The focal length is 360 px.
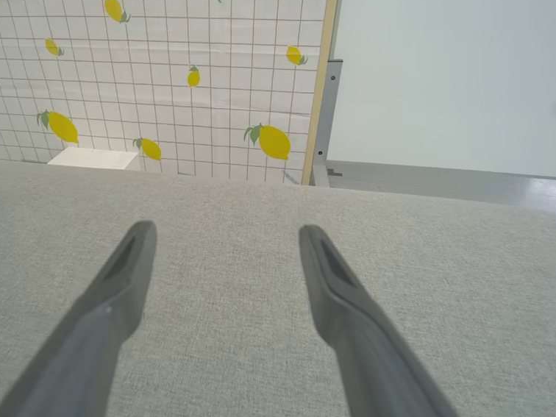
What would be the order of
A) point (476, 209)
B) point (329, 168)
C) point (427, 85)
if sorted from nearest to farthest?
1. point (476, 209)
2. point (427, 85)
3. point (329, 168)

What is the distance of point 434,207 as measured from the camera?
436mm

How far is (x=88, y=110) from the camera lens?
89.4 centimetres

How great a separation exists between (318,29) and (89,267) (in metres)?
0.70

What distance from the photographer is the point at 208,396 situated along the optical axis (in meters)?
0.22

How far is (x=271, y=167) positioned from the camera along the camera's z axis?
38.00 inches

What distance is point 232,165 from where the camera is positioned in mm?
967

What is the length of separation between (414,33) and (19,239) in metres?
0.98

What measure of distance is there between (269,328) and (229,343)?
0.03 m

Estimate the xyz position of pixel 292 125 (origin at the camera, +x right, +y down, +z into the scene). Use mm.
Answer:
(35, -202, 899)

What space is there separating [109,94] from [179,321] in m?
0.80

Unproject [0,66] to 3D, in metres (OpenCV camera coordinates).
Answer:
(-0.719, -0.373, 0.829)

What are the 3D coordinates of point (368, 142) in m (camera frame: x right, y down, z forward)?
(0.261, -0.193, 1.114)

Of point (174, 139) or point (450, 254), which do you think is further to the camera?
point (174, 139)

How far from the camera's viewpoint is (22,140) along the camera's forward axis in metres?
0.95

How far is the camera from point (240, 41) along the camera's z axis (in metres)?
0.80

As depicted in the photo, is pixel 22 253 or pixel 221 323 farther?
pixel 22 253

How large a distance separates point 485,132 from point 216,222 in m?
0.98

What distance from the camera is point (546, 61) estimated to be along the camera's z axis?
3.227 feet

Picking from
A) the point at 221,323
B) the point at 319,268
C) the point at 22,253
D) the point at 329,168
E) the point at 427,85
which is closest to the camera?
the point at 319,268

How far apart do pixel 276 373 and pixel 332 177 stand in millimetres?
968

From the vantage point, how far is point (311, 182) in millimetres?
1025

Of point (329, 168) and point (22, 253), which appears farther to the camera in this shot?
point (329, 168)
